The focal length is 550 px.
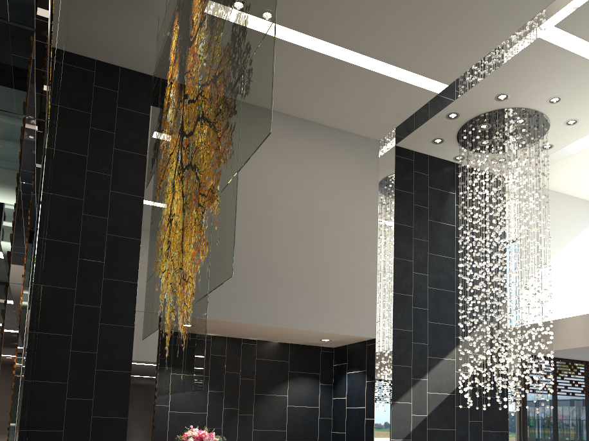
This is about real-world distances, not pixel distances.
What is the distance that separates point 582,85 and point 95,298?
672 centimetres

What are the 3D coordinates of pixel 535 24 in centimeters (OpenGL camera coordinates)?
(265, 209, -677)

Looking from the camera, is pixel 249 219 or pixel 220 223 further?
pixel 249 219

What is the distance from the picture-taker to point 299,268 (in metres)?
7.94

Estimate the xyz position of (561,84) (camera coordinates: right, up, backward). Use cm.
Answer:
(342, 169, -774)

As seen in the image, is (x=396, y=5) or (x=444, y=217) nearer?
(x=396, y=5)

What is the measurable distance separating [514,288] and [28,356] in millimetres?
8596

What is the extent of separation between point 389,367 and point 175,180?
4.85 m

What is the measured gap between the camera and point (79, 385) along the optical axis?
622 cm

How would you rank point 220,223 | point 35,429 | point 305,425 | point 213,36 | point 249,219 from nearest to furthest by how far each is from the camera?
point 220,223 → point 213,36 → point 35,429 → point 249,219 → point 305,425

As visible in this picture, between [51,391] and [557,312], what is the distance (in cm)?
844

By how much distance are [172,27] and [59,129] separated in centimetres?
223

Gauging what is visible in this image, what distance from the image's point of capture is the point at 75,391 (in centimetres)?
619

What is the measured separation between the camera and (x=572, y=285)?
1023cm

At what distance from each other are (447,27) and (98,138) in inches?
170

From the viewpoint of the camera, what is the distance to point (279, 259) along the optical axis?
7.85 meters

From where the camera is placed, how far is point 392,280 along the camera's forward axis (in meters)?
8.55

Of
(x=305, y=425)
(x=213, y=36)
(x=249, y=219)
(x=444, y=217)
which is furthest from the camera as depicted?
(x=444, y=217)

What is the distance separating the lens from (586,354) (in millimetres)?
8881

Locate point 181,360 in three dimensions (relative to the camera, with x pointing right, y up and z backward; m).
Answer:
(-0.76, -0.92, -3.61)

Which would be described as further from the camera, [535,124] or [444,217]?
[444,217]

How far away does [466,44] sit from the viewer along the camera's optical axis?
7120mm

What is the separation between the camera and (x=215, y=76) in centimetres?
386
